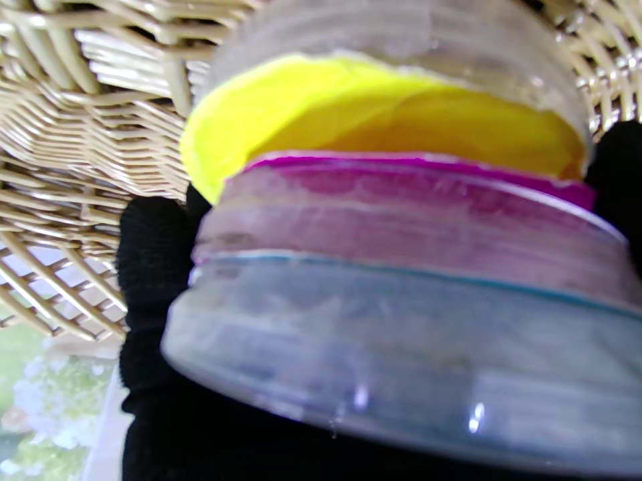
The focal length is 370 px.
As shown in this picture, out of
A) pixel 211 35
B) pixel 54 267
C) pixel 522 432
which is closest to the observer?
pixel 522 432

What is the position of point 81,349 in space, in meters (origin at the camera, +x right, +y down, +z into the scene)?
(-0.194, 0.089, 0.313)

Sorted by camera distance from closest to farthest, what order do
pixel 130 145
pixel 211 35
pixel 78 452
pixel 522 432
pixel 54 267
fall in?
pixel 522 432 → pixel 211 35 → pixel 130 145 → pixel 54 267 → pixel 78 452

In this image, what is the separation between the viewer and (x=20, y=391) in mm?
291

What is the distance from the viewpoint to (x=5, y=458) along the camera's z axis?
27.4cm

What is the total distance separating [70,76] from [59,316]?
4.01 inches

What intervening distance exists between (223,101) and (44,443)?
13.00 inches

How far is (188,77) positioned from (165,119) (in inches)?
0.80

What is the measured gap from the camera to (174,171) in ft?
0.445

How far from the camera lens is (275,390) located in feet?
0.164

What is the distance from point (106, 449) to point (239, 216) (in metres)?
0.317

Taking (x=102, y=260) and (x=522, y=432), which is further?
(x=102, y=260)

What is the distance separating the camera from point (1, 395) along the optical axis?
287 mm

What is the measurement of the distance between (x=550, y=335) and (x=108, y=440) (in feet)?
1.127

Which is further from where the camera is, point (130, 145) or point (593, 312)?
point (130, 145)

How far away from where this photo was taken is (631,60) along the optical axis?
0.087m

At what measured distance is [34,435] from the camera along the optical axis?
283mm

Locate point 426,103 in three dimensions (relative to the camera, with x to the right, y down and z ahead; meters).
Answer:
(0.018, -0.023, 0.059)

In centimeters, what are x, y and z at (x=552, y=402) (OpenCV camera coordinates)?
(2.9, 2.0, 4.3)

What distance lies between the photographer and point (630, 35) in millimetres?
81

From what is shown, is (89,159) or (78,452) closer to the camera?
(89,159)

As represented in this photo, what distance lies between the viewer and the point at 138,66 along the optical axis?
9.7cm

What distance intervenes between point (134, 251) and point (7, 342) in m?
0.303
